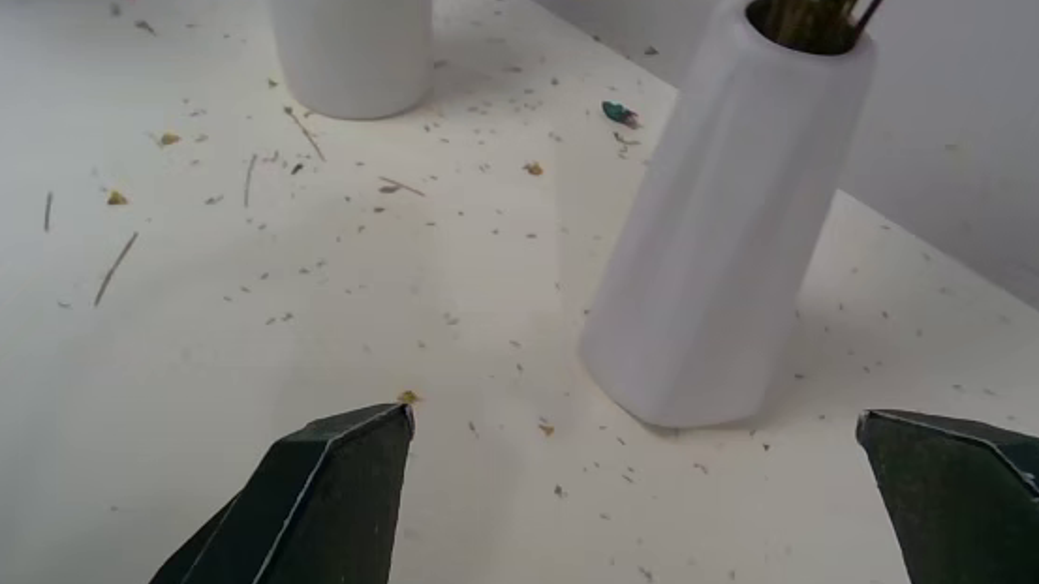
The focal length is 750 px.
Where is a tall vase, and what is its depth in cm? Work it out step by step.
Location: (690, 318)
Endpoints: (639, 190), (812, 249)
Size in pixels = sqrt((812 - 639)^2 + (249 - 190)^2) = 183 px
True size ≈ 5.5 cm
Distance = focal length * true size / size in pixels = 750 * 5.5 / 183 = 22.5 cm
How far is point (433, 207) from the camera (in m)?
0.337
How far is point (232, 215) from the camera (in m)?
0.316
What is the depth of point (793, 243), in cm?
21.7
